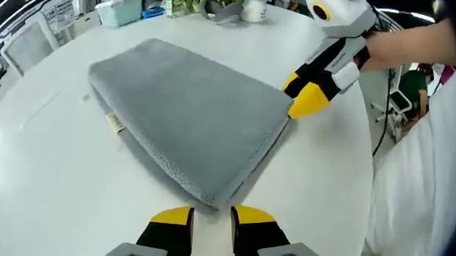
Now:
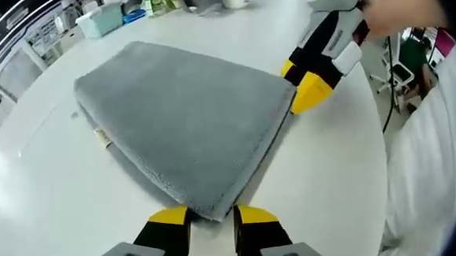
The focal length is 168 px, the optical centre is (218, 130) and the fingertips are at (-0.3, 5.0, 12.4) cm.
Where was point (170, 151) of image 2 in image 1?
[181, 143]
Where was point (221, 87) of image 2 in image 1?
[231, 94]
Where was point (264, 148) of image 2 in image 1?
[265, 151]
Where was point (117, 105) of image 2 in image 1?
[132, 96]
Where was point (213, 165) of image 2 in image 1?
[220, 159]
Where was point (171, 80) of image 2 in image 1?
[185, 81]
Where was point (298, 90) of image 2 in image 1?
[297, 97]
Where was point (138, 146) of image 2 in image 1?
[151, 136]
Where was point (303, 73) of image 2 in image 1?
[305, 83]
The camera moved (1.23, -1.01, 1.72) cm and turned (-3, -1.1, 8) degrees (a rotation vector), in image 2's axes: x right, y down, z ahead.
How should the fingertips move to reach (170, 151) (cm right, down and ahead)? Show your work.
Same point in image 1: (181, 143)
Lens distortion: too large to triangulate
Depth by eye ≈ 13.7 cm
Right of the camera ≈ -4.1 cm
Down from the camera ≈ 1.8 cm
From the fingertips = (right, down, depth) − fingertips = (-4.1, 1.8, 13.7) − (-0.3, 5.0, 12.4) = (-3.8, -3.2, 1.3) cm
Between the fingers? no
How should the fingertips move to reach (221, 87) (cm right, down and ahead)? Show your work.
Same point in image 1: (231, 94)
Lens distortion: small
Corrected for the turn = (231, 94) rotated by (3, 1.1, -8) degrees = (229, 83)
Parallax in x = 229 − 221 = 8 px, too small to triangulate
Depth by eye ≈ 18.2 cm
Right of the camera = (x − centre x) × depth ÷ focal length = (221 − 218) × 18.2 ÷ 168 = 0.3 cm
Down from the camera = (y − centre y) × depth ÷ focal length = (87 − 130) × 18.2 ÷ 168 = -4.7 cm
From the fingertips = (right, down, depth) − fingertips = (0.3, -4.7, 18.2) − (-0.3, 5.0, 12.4) = (0.6, -9.7, 5.8) cm
Between the fingers? no
